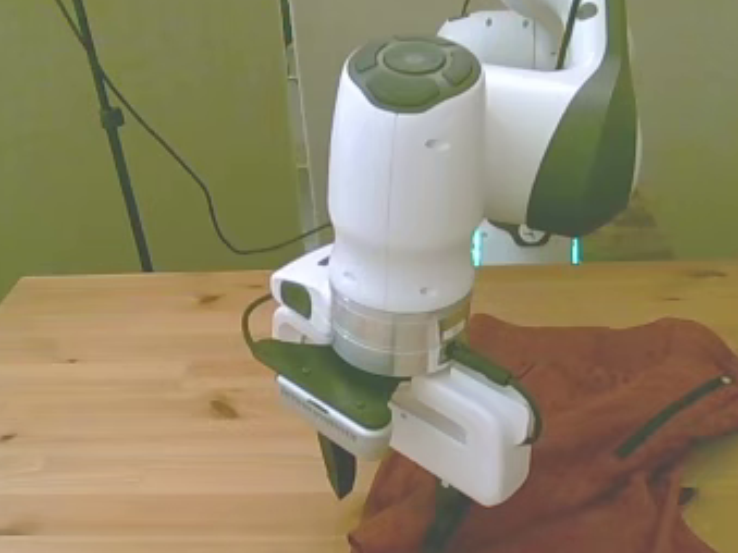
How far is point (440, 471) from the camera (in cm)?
53.9
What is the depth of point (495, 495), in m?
0.514
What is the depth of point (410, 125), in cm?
42.0
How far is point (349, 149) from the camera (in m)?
0.436
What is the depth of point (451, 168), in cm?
43.4
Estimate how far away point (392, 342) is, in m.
0.490
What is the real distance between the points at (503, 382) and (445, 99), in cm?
16.1
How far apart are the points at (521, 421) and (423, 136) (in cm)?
17.3
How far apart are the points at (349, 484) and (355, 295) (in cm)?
22.7
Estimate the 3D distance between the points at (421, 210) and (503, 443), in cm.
14.7
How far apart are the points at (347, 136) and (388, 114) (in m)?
0.027
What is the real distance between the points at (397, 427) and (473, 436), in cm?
6.6
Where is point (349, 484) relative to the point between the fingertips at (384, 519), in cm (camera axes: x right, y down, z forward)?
-2.7, -2.3, 1.9
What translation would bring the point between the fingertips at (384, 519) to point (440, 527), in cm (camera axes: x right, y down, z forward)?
4.0, -0.5, -5.1
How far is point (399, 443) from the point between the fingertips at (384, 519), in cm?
11.0
